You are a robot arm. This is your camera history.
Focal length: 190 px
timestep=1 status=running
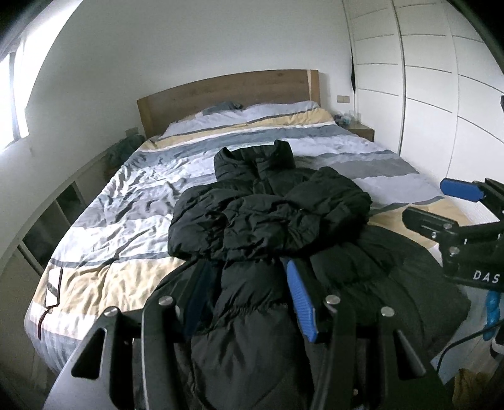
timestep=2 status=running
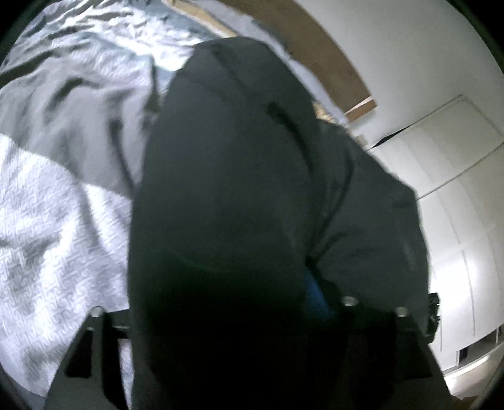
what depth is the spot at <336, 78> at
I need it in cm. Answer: 117 centimeters
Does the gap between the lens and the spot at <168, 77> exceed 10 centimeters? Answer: yes
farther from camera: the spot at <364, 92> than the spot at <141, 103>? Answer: yes
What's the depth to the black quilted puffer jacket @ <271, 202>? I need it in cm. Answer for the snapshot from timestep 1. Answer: 41 centimeters
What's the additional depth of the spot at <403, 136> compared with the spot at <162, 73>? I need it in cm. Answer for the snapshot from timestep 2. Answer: 122 centimeters
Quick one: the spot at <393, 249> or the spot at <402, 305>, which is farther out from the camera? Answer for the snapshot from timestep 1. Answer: the spot at <393, 249>
